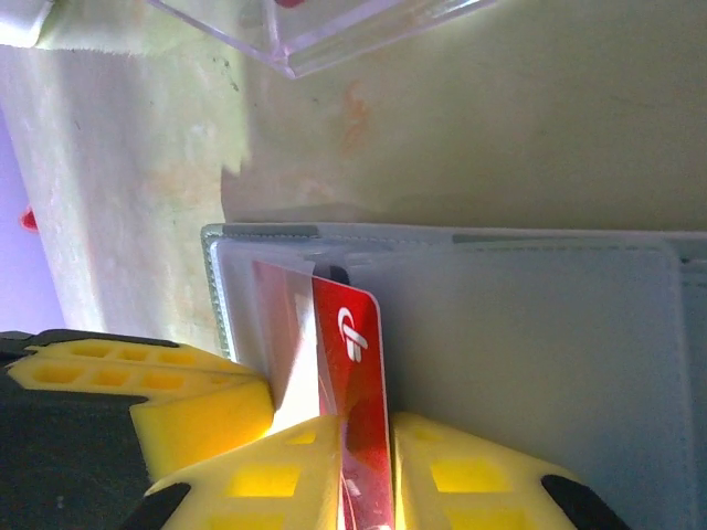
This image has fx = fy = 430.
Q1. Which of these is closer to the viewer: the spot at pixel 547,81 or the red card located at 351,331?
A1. the spot at pixel 547,81

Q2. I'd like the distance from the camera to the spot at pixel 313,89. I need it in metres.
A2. 0.099 m

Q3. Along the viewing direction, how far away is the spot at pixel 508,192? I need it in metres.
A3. 0.071 m

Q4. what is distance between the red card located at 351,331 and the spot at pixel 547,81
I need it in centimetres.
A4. 5.7 cm

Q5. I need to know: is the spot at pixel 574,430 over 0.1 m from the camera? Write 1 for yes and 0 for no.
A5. 0

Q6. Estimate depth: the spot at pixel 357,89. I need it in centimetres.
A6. 8.9 cm

